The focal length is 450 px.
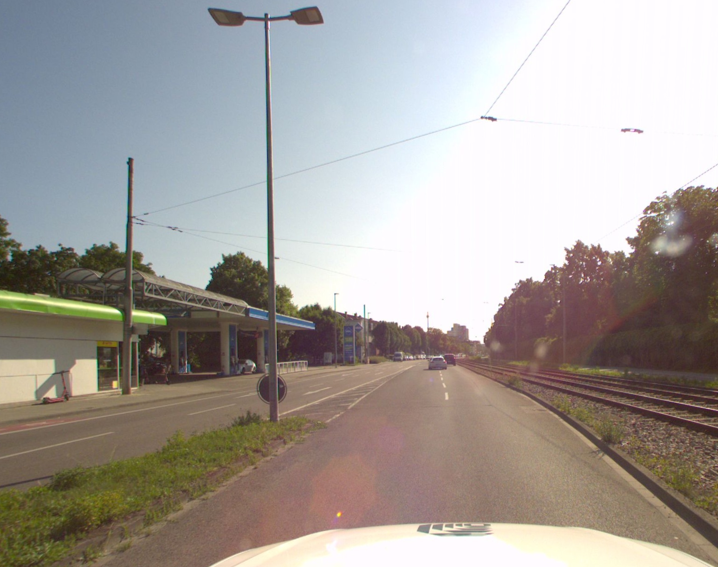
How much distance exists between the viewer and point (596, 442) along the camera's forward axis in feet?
21.5

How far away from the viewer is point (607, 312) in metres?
47.5

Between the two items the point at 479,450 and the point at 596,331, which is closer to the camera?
the point at 479,450

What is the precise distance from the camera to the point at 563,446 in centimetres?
648

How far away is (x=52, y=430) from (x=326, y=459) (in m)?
8.81

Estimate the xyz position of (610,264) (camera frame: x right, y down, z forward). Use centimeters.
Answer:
(2818, -236, 4672)

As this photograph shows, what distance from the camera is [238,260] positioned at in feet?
228

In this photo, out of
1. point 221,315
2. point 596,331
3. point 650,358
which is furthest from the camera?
point 596,331

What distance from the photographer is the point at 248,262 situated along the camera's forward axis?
2797 inches

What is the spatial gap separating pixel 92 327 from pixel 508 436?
21.0 m

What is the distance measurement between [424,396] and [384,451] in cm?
934

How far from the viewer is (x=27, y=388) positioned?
64.0 feet

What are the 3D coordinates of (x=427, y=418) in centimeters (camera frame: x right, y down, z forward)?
(169, 319, 1041)

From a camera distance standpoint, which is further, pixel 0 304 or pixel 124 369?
pixel 124 369

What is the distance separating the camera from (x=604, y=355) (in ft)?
123

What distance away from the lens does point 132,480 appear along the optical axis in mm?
5279

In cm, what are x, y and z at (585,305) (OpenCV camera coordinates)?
(2713, 225, 4964)

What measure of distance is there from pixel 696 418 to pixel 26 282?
190 feet

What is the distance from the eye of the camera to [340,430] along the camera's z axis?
9.17 m

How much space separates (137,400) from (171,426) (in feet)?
34.0

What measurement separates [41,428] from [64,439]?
3.53m

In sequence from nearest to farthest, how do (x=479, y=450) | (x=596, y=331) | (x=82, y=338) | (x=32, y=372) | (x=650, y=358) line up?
(x=479, y=450)
(x=32, y=372)
(x=82, y=338)
(x=650, y=358)
(x=596, y=331)
